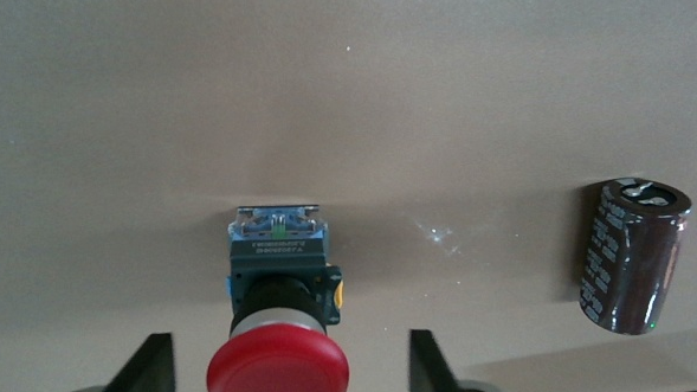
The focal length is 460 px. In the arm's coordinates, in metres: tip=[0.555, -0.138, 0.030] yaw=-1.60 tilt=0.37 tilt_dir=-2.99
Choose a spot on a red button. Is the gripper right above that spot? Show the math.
Red button: pixel (277, 380)
Spot straight below the gripper: (291, 280)
Gap right in the image: about -0.004 m
Gap up in the image: about 0.027 m (measured in the arm's xy plane; from this camera angle, the point appears below the landing spot)
Image right, in the arm's axes = (cos(yaw), sin(yaw)) = (cos(-1.60), sin(-1.60)) = (-0.029, -1.000)
Image up, in the arm's axes = (-sin(yaw), cos(yaw)) = (1.000, -0.029)
Move = gap right * image right + gap up * image up = -0.004 * (-0.029, -1.000) + 0.027 * (1.000, -0.029) = (0.027, 0.003) m
Target = tip + move = (0.555, -0.138) + (0.027, 0.003) = (0.582, -0.135) m
Length of the move = sqrt(0.027^2 + 0.003^2) = 0.027 m
Lined up (within 0.02 m)? 0.027 >= 0.02, so no
